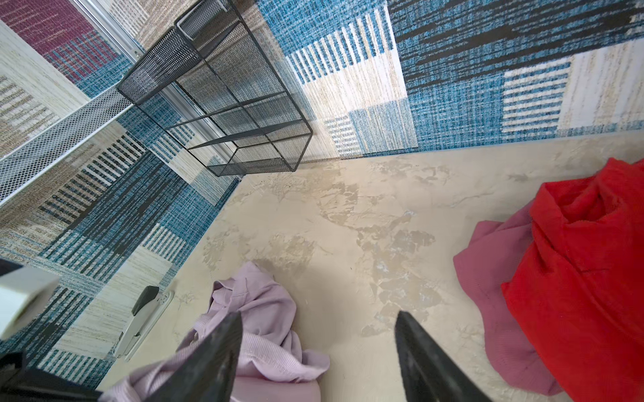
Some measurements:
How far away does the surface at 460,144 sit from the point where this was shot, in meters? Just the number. 0.447
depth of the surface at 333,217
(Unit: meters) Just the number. 0.474
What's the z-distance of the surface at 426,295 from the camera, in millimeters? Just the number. 304
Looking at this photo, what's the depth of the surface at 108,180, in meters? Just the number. 0.581
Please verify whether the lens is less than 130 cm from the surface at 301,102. Yep
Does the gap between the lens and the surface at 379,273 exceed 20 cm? Yep
